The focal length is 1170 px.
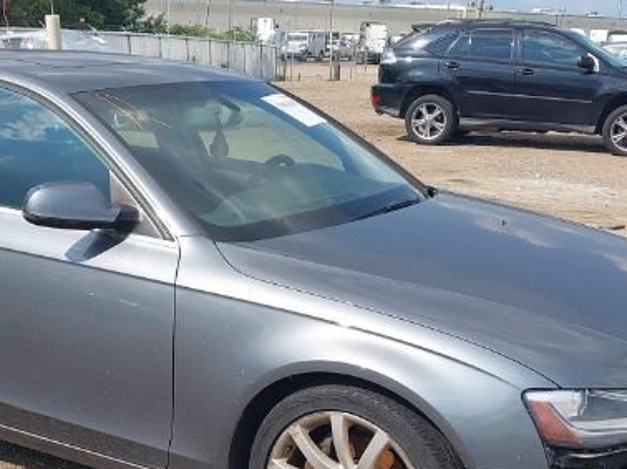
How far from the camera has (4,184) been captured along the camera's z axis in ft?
13.9

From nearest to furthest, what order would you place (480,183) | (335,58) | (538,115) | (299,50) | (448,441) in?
(448,441) < (480,183) < (538,115) < (335,58) < (299,50)

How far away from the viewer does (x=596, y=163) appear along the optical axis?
15.9 meters

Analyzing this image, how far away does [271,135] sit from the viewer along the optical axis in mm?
4742

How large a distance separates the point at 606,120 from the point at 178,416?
13983mm

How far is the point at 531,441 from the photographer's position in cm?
319

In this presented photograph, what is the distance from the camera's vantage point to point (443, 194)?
5014mm

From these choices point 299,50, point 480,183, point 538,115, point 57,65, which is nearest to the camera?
point 57,65

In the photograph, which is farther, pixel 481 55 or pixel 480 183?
pixel 481 55

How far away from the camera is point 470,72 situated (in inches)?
677

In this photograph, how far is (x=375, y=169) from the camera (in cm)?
492

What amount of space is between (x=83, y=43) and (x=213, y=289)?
97.7ft

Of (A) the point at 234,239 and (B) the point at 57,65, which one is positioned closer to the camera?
(A) the point at 234,239

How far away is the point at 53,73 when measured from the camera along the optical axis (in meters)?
4.48

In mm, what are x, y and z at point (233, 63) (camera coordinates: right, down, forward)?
(-2842, -5962, 41685)

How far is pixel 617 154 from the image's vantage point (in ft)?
55.4

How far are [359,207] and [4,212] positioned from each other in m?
1.30

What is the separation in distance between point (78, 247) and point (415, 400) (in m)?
1.34

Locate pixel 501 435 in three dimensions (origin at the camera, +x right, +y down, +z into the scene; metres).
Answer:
(0.52, 0.56, 3.21)

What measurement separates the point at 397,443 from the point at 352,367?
0.26m

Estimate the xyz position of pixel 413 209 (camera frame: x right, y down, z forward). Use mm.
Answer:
(387, -93, 4558)

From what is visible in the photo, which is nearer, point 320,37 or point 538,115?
point 538,115

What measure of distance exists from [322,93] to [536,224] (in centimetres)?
2972
